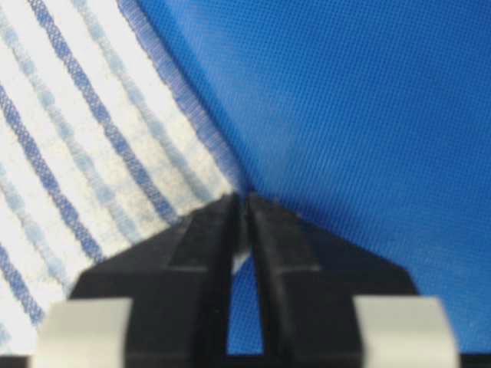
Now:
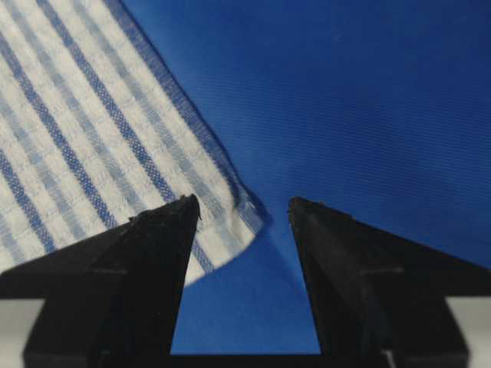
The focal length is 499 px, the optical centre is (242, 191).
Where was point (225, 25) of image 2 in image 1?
out of view
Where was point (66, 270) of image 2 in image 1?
on the gripper
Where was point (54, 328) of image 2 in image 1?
on the gripper
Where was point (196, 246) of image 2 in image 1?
hidden
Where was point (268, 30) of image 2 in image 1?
out of view
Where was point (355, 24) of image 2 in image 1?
out of view
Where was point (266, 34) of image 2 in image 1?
out of view
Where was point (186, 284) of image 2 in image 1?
hidden
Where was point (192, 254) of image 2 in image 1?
hidden
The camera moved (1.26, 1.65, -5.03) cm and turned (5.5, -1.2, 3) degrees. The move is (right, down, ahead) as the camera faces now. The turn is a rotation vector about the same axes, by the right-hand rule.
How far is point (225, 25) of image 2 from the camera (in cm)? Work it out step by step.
In image 1: out of view, so can't triangulate
Depth by eye ≈ 22.6 cm
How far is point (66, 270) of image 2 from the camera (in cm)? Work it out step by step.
In image 1: it moves with the camera, so can't triangulate
Depth by eye ≈ 8.5 cm
